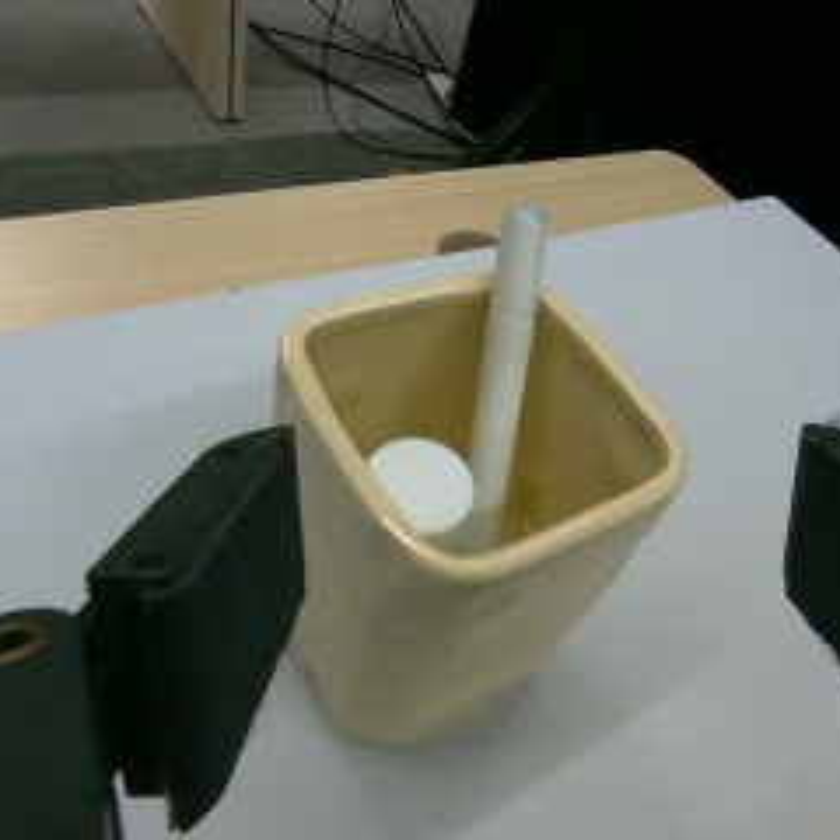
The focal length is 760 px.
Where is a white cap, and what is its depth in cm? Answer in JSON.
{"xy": [421, 474], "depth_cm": 17.2}
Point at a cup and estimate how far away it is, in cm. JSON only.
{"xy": [432, 624], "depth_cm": 16.0}
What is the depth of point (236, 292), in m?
0.347
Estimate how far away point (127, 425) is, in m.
0.285
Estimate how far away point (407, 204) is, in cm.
46.6
